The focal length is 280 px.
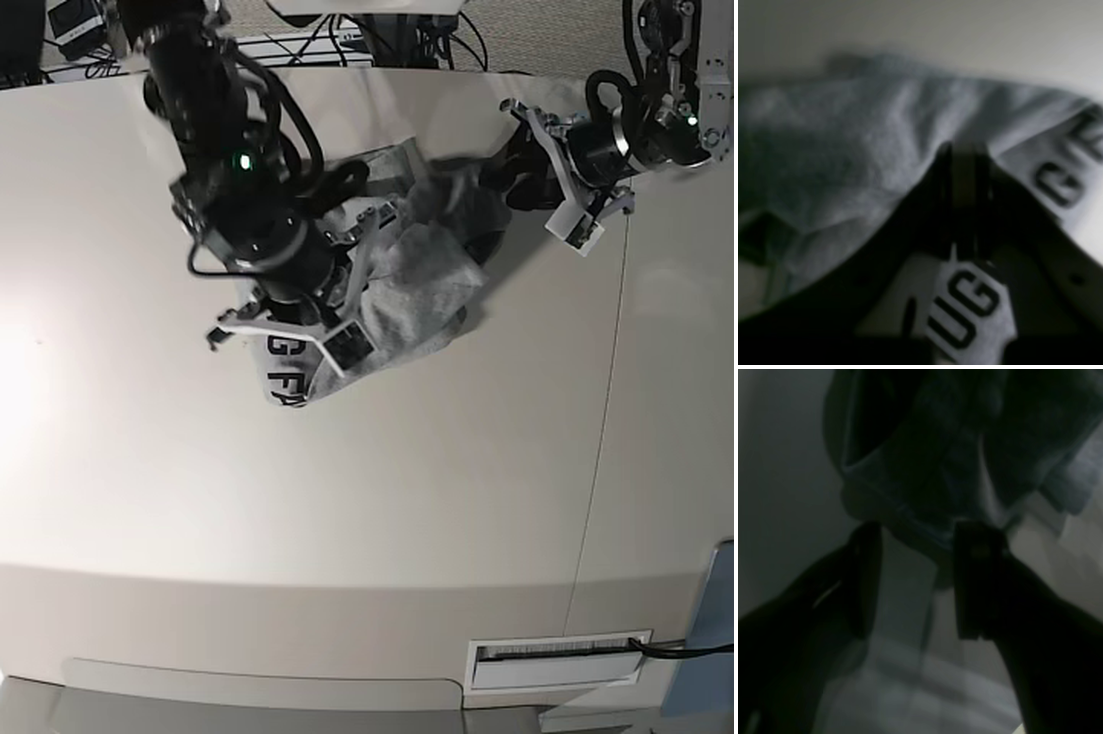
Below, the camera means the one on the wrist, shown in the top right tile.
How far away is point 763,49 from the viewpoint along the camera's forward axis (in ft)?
0.77

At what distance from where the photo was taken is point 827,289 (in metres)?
0.06

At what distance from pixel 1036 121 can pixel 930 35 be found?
115mm

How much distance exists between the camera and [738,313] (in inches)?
8.83

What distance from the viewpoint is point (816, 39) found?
23.5 cm

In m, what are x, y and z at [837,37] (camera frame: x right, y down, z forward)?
(-0.064, -0.115, 0.235)

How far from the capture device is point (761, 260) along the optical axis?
0.729ft

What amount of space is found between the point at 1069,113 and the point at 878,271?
0.750 ft

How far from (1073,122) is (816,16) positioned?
228 mm

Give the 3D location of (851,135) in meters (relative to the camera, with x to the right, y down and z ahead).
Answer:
(-0.049, -0.035, 0.220)

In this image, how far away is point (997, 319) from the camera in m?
0.21

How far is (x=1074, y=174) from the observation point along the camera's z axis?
226mm

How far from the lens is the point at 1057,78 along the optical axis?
236mm

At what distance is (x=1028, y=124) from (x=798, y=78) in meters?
0.18

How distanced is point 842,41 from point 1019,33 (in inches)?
5.94

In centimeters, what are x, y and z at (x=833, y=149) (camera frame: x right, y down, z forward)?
(-6.2, -2.4, 22.0)

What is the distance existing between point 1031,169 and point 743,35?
246 millimetres

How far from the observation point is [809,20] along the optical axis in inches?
9.26
